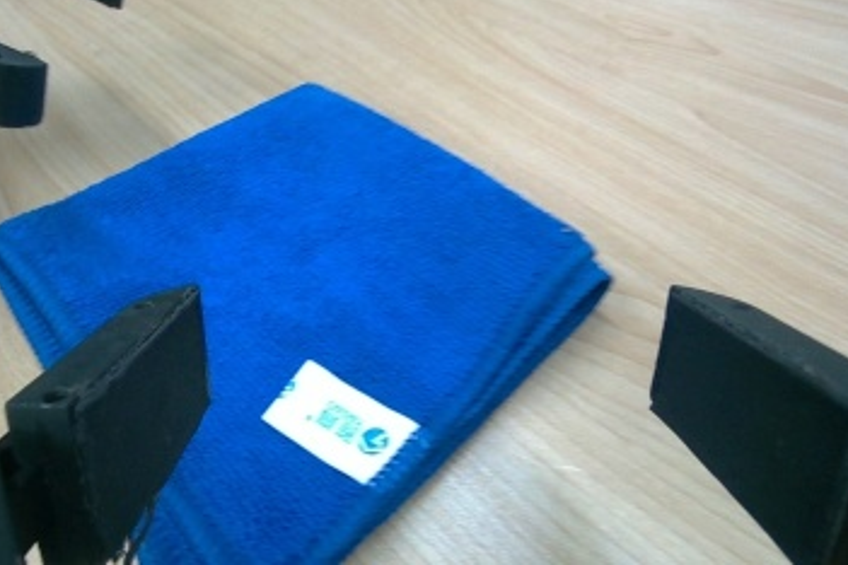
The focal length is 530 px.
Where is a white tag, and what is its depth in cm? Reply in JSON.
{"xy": [324, 414], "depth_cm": 13.8}
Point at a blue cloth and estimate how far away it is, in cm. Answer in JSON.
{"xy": [378, 266], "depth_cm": 16.7}
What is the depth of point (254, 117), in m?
0.211
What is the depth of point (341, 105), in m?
0.214
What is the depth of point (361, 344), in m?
0.152
